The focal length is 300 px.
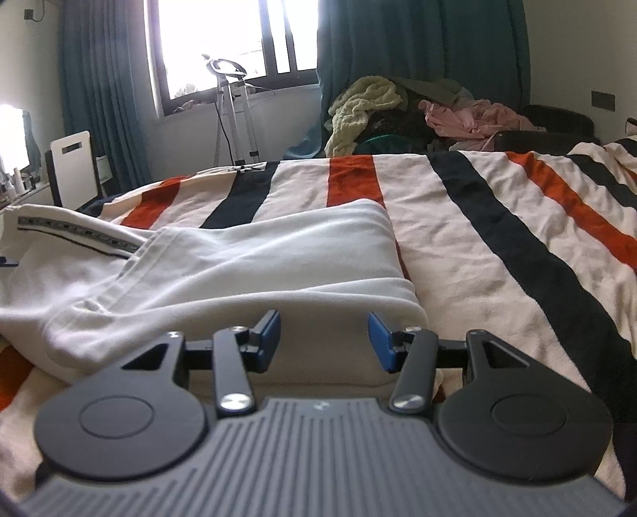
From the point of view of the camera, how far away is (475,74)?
1.457 metres

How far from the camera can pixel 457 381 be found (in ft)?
0.563

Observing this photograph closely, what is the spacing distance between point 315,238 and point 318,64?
1.533 meters

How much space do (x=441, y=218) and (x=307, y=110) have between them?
145.2 cm

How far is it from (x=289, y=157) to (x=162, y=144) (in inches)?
36.53

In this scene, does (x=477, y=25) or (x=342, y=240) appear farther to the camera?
(x=477, y=25)

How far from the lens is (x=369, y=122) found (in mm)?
1264

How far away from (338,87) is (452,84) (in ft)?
2.069

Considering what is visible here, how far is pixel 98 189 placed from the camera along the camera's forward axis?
1252mm

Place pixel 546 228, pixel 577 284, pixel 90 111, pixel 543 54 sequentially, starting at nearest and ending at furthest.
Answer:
pixel 577 284, pixel 546 228, pixel 543 54, pixel 90 111

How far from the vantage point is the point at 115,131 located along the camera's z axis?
1480 mm

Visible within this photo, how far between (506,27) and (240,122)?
186.3 cm

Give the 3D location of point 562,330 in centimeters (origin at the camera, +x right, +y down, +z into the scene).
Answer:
(20.7, 7.1, 19.1)

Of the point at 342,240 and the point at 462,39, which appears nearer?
the point at 342,240

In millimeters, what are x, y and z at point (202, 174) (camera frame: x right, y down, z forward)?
(-285, -174, 635)

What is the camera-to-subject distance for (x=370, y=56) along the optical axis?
1.406 m

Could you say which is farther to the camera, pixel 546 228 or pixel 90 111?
pixel 90 111

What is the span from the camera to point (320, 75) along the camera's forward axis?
4.733 feet

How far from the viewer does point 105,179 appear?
4.981ft

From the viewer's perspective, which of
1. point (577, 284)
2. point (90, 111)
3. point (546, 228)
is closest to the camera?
point (577, 284)

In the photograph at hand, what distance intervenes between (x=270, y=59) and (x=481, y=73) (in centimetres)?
134.2

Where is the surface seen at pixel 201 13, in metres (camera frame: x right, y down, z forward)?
(-0.820, -1.565, 1.372)

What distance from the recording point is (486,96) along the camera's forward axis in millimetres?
1523
